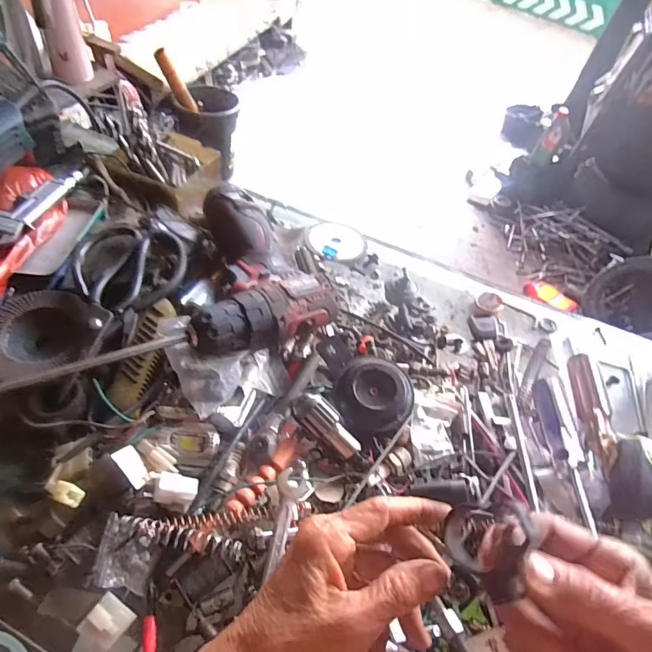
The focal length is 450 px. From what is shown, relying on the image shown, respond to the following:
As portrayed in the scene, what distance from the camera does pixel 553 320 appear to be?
0.530 meters

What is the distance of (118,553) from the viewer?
0.281 meters

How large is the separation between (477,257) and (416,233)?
314 mm

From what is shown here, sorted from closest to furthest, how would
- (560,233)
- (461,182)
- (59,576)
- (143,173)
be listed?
(59,576), (143,173), (560,233), (461,182)

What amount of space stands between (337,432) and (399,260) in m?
0.271

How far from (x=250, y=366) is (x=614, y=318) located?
2.101m

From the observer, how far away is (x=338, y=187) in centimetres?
248.1

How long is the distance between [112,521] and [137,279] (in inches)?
8.16

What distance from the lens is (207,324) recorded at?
350 mm

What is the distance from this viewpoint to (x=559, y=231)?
234.2 cm

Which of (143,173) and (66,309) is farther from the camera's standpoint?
(143,173)

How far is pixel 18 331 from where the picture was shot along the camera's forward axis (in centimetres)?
35.4

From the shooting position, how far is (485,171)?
272.6cm

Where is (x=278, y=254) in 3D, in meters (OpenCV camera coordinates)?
(-0.050, -0.067, 0.443)

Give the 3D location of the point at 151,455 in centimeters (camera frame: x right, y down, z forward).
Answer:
(-13.3, 9.9, 31.7)

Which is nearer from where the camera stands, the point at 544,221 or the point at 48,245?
the point at 48,245

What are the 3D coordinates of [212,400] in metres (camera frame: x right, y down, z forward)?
(-0.093, 0.061, 0.350)

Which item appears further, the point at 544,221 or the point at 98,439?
the point at 544,221

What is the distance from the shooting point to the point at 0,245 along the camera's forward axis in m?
0.422

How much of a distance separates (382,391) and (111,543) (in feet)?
0.785

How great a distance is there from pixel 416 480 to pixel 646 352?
31.2 cm

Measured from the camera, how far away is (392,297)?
51.1 centimetres

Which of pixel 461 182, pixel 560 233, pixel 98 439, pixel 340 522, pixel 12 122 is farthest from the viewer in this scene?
pixel 461 182
